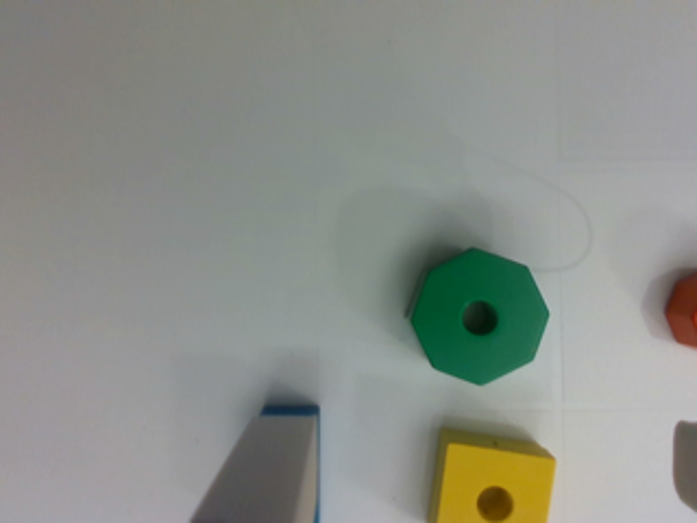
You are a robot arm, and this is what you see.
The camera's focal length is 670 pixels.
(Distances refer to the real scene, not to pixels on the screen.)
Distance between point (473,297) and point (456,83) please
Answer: 10.9 centimetres.
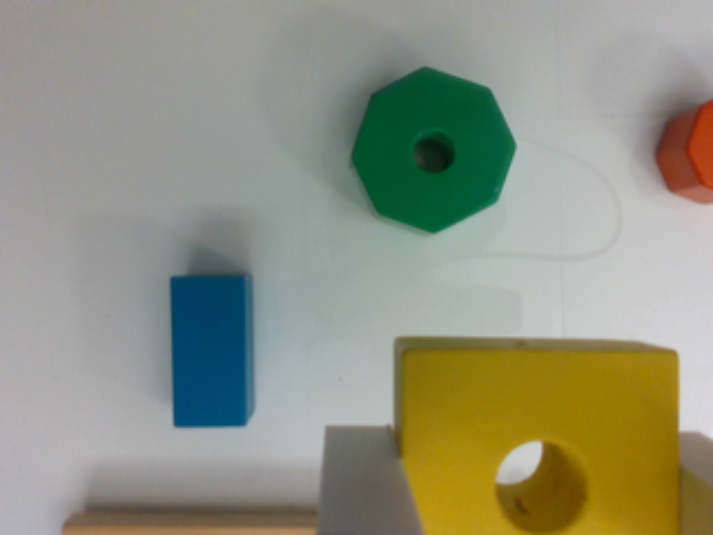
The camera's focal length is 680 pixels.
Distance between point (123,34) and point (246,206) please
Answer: 8.8 centimetres.
